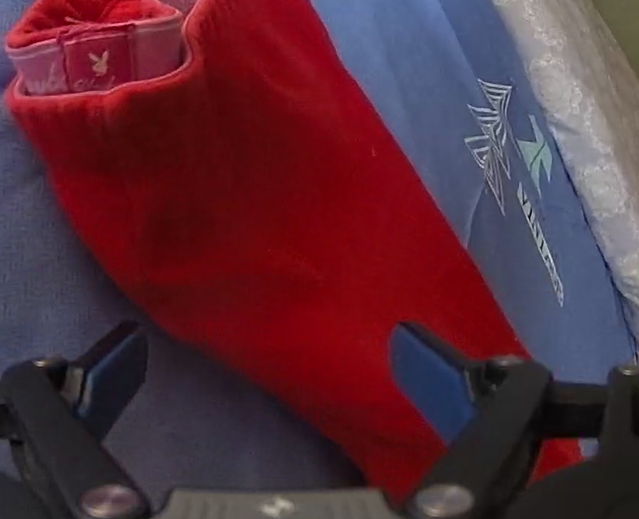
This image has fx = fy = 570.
I need to know: is the point at <385, 110> nearer the camera than the point at <490, 225> is? Return a boolean. -> True
distance camera the point at <569, 323>
(in inches) -> Roughly 25.8 inches.
i need the depth for the point at <350, 11>
(in inches) -> Roughly 14.6 inches.
